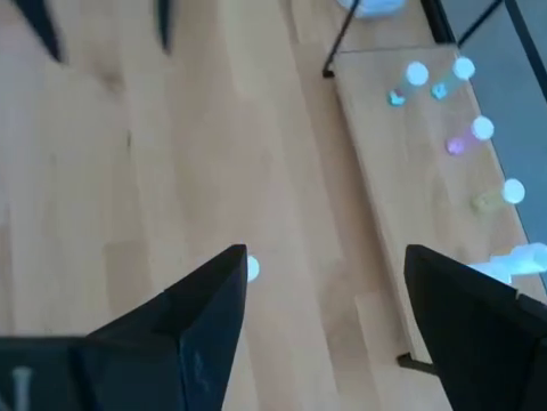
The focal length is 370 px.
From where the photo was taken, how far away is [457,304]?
0.249 ft

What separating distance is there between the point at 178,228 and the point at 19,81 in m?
0.273

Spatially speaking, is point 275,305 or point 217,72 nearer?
point 275,305

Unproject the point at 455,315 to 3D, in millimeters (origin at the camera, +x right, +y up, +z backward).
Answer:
(39, -23, -77)

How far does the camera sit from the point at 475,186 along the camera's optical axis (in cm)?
47.1

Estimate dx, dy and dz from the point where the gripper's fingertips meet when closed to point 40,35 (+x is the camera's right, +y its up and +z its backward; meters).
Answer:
(-0.132, 0.103, -0.078)

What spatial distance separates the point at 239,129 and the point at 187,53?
133 mm

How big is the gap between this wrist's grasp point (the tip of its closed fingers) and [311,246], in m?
0.362

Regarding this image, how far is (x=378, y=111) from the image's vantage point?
1.574 ft

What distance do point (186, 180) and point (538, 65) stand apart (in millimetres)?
1997

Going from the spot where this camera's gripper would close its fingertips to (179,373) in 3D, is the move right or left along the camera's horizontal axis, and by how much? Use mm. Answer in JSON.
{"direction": "left", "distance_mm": 30}

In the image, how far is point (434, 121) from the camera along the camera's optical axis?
1.603ft

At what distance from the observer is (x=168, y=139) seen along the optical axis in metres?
0.474

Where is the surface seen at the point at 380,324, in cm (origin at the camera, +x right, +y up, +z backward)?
(13.3, -14.8, -45.5)

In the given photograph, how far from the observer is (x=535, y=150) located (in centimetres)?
160.2

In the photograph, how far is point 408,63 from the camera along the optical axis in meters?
0.506

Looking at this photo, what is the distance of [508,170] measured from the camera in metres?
1.548

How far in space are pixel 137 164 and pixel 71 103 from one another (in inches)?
4.58

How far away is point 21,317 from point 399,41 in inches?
24.55

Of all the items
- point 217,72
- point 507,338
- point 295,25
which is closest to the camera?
point 507,338

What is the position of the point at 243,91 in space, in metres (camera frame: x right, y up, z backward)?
(-0.041, 0.156, -0.507)

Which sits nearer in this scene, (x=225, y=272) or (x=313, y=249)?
(x=225, y=272)

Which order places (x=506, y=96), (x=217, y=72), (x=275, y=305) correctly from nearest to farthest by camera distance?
(x=275, y=305)
(x=217, y=72)
(x=506, y=96)

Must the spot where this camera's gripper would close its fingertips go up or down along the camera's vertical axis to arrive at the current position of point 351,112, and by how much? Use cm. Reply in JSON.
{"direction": "up", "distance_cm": 13.7}

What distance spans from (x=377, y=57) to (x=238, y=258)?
1.582 ft

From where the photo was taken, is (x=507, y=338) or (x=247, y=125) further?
(x=247, y=125)

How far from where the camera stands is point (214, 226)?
455mm
